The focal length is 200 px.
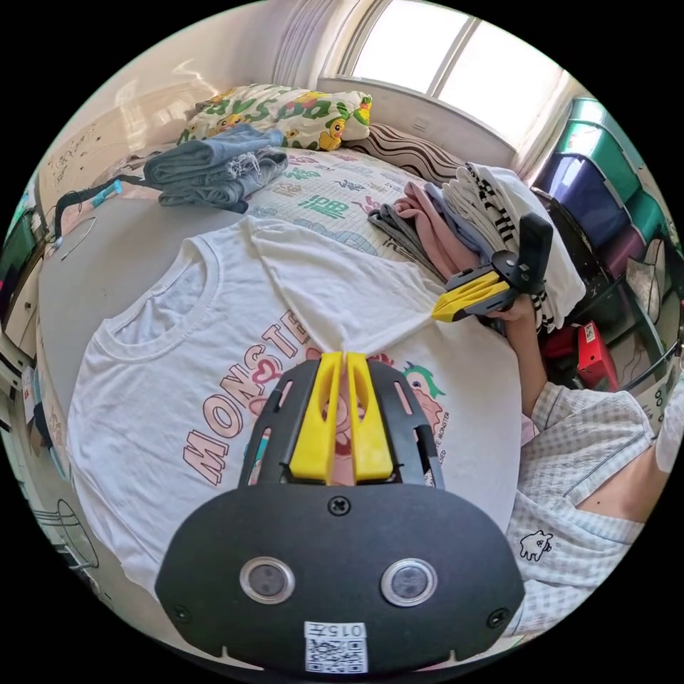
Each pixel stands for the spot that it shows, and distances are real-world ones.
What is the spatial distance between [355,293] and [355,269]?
0.057 meters

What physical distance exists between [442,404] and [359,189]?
666 mm

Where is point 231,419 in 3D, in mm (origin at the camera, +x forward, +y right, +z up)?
(186, -119, -76)

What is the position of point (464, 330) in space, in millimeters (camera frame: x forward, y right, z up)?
(329, 223, 32)

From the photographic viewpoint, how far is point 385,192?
57.5cm

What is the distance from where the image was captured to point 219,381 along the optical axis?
7.85 inches

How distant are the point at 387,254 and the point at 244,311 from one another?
1.007ft

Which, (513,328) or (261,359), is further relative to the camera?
(513,328)

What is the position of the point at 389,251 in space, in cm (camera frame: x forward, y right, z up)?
(39.7, 9.9, 20.8)

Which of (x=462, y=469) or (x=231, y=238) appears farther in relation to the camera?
(x=231, y=238)

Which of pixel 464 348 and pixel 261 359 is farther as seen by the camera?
pixel 464 348

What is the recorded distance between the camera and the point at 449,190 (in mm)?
332

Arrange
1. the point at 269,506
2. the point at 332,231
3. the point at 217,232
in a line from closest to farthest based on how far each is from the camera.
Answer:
1. the point at 269,506
2. the point at 217,232
3. the point at 332,231

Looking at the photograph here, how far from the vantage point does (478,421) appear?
253 mm

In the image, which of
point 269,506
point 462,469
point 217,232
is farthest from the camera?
point 217,232

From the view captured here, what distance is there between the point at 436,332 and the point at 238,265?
34.0 centimetres

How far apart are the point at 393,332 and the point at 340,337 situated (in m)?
0.079

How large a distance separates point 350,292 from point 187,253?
0.301m

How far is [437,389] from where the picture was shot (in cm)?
26.0

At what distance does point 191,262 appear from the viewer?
26.0cm

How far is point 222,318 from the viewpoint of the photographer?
0.234 meters

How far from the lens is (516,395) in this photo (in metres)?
0.299

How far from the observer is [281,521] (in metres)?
0.040
